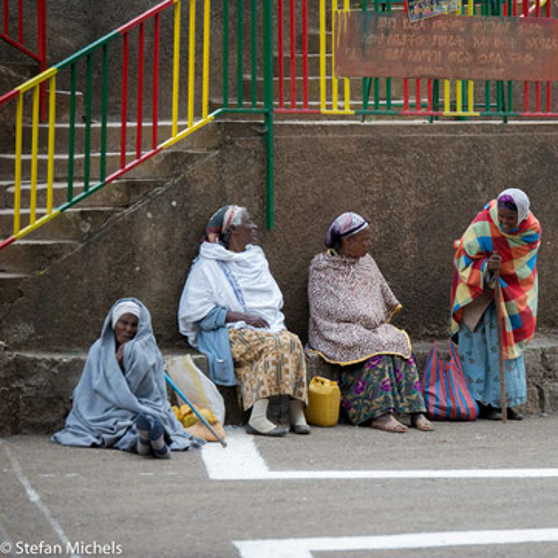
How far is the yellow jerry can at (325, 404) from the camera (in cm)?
1714.1
